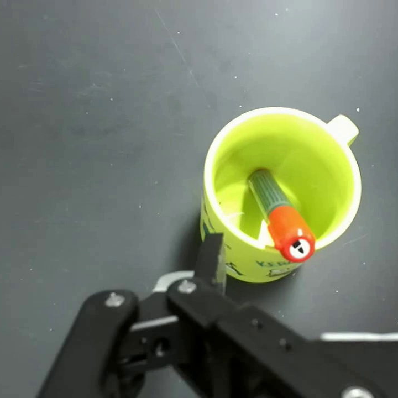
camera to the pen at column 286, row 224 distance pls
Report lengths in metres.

0.186 m

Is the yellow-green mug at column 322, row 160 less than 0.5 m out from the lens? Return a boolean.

true

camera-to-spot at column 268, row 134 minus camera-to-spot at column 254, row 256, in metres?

0.038 m

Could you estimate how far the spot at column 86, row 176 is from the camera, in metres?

0.313 m

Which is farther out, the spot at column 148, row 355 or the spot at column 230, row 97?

the spot at column 230, row 97

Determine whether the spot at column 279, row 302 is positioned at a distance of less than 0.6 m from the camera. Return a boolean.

true

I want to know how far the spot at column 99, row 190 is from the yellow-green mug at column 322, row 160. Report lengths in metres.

0.163 m

